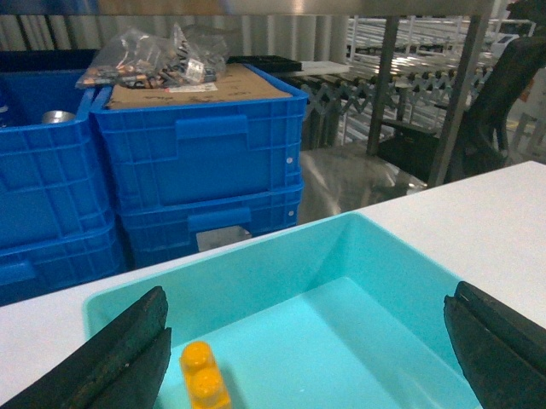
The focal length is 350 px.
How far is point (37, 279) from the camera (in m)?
0.481
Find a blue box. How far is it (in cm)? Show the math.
Pixel: (200, 152)
Edges: (108, 151), (301, 122)
Size in pixels = sqrt((301 - 108)^2 + (151 - 122)^2) = 195 px
Real size: about 29.6 cm
Depth = focal length * real size / size in pixels = 350 * 29.6 / 195 = 53.1 cm
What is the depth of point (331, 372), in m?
0.353
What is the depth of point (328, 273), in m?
0.456
